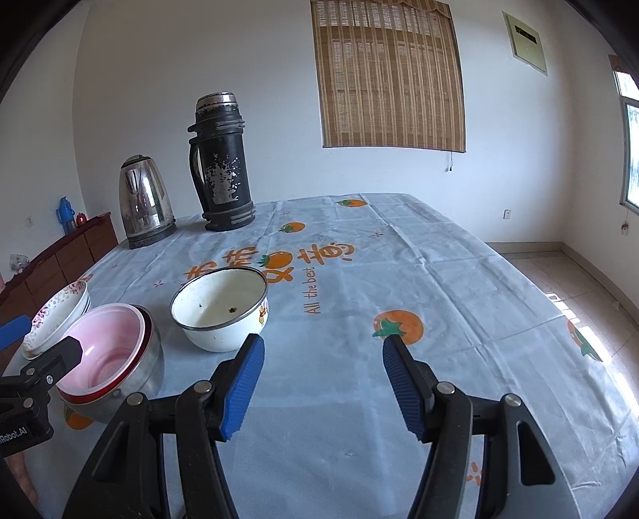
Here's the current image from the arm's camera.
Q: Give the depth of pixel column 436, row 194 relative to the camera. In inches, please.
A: 69.8 in
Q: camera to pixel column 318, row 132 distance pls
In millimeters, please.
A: 1535 mm
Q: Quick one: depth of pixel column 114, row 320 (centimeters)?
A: 18.2 cm
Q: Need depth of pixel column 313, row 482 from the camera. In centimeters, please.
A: 11.6 cm
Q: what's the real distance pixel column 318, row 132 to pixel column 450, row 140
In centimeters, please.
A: 104.8 cm
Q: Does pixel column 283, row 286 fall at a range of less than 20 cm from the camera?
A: no
